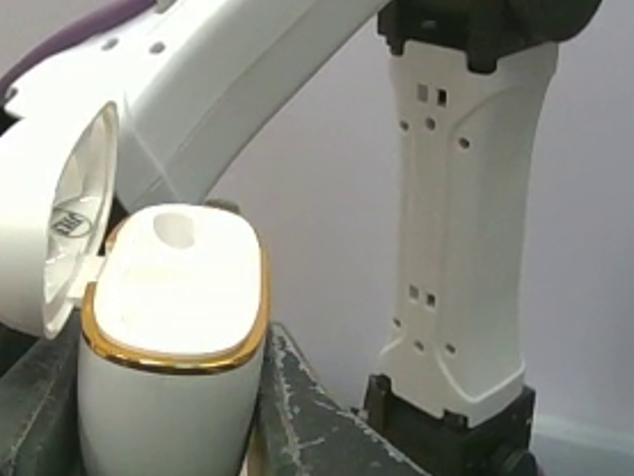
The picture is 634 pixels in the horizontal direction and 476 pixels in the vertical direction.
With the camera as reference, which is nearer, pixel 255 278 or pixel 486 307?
pixel 255 278

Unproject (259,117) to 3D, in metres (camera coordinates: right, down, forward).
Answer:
(-0.020, -0.041, 0.303)

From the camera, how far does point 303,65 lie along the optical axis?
310mm

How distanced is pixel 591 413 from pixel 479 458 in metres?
0.376

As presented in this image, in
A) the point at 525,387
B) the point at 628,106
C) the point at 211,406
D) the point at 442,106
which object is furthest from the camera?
the point at 628,106

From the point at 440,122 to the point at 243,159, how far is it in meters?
0.410

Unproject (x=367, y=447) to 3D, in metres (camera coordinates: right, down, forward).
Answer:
(0.005, 0.022, 0.095)

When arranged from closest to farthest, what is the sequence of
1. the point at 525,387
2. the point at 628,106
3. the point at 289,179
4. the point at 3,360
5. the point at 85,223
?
1. the point at 85,223
2. the point at 3,360
3. the point at 525,387
4. the point at 628,106
5. the point at 289,179

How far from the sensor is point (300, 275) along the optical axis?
82.0cm

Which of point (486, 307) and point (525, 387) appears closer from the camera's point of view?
point (486, 307)

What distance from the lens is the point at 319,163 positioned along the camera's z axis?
2.591ft

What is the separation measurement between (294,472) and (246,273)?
0.127 feet

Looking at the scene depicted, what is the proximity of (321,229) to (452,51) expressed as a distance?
42.7cm

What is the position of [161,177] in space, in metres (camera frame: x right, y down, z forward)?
(-0.048, -0.019, 0.272)

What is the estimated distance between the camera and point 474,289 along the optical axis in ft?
1.449

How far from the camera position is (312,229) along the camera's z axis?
2.646ft

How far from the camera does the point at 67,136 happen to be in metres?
0.117

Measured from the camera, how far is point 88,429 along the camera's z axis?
4.17 inches

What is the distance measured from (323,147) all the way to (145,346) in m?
0.691

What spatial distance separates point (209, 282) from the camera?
0.381 feet

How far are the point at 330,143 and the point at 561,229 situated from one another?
208mm

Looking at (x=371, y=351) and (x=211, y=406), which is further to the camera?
(x=371, y=351)

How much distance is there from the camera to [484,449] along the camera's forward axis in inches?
18.75
